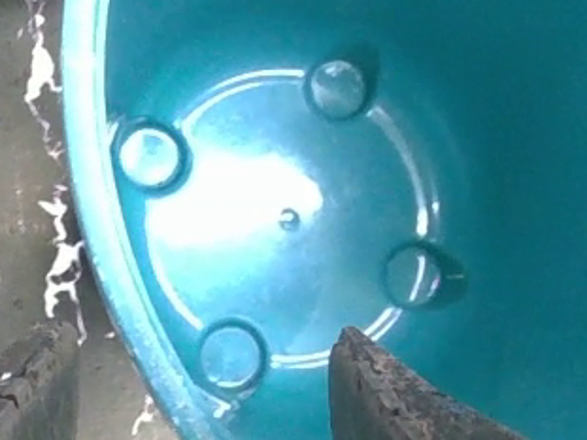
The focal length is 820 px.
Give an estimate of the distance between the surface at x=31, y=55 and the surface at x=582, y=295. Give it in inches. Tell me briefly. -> Measured in 3D, the distance from the surface at x=31, y=55 to the surface at x=582, y=295 is 11.1 inches.
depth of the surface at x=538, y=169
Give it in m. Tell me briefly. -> The depth of the surface at x=538, y=169 is 0.320 meters.
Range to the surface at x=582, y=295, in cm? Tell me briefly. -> The camera is separated from the surface at x=582, y=295 by 29.4 centimeters.
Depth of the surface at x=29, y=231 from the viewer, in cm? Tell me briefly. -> Looking through the camera, the surface at x=29, y=231 is about 39.8 centimeters away.
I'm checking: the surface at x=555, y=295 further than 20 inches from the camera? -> no
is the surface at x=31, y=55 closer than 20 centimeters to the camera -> no
